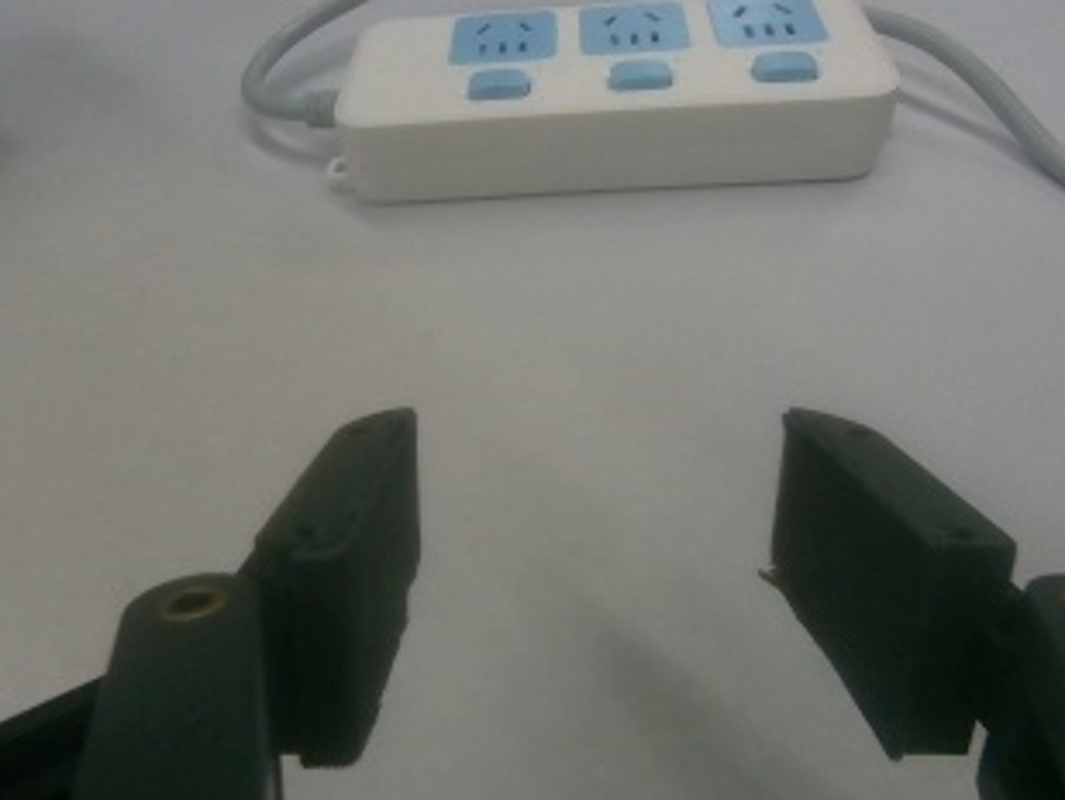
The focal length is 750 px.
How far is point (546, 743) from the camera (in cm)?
13.5
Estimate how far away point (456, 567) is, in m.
0.16
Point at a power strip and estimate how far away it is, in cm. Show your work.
Pixel: (629, 94)
Edges: (336, 112), (897, 82)
Size in the image = sqrt((897 - 336)^2 + (112 - 82)^2) = 562 px
Actual size ≈ 16.3 cm
Distance = focal length * actual size / size in the image = 750 * 16.3 / 562 = 21.8 cm
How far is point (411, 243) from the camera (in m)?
0.23
